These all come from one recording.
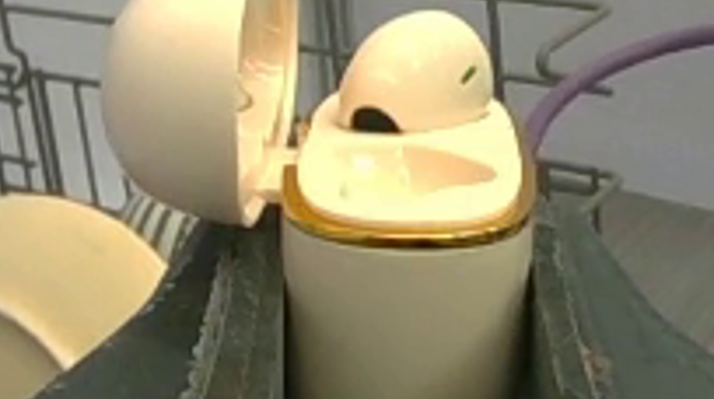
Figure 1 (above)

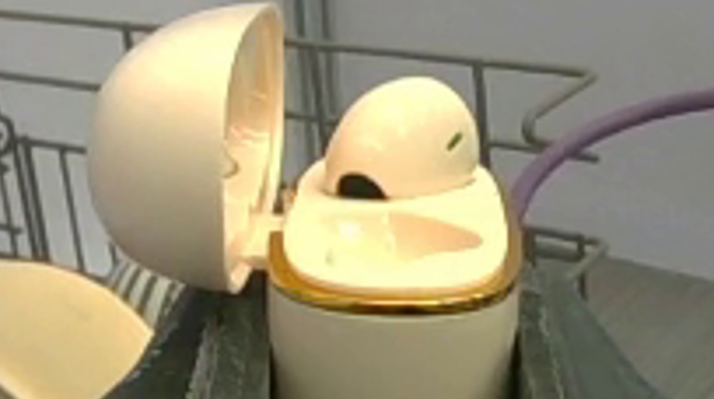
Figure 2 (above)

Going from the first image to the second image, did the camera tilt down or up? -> up
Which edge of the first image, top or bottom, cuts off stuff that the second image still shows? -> top
